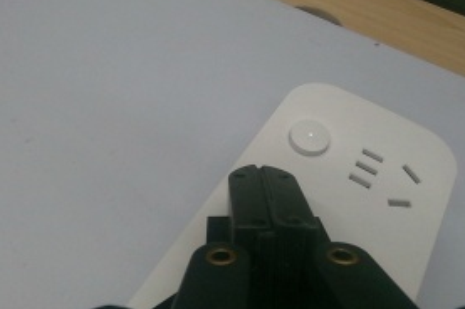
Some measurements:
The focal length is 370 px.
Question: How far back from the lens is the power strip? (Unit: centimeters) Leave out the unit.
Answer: 12.8

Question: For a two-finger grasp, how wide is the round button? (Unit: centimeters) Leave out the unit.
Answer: 1.5

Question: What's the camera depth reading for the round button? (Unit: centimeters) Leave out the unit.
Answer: 13.1

